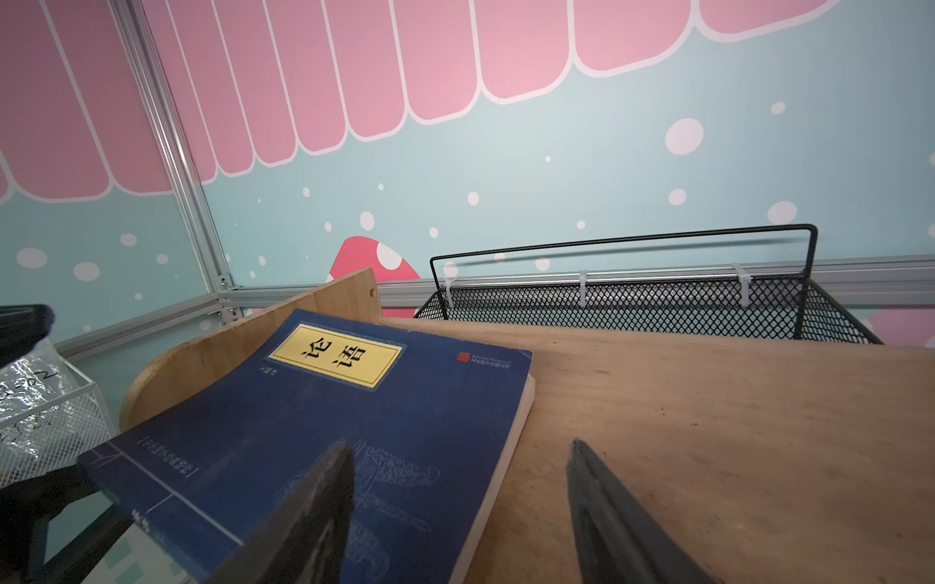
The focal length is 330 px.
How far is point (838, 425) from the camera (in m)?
0.136
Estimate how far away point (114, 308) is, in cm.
54.8
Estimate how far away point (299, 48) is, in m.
0.476
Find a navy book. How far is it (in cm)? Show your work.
Position in the image: (426, 400)
Edge pixels: (105, 443), (514, 448)
Span in pixels = sqrt((514 - 105)^2 + (448 - 443)^2) = 409 px
Actual span ≈ 19.0 cm
Distance from the camera = focal length * actual span / span in pixels = 330 * 19.0 / 409 = 15.3 cm
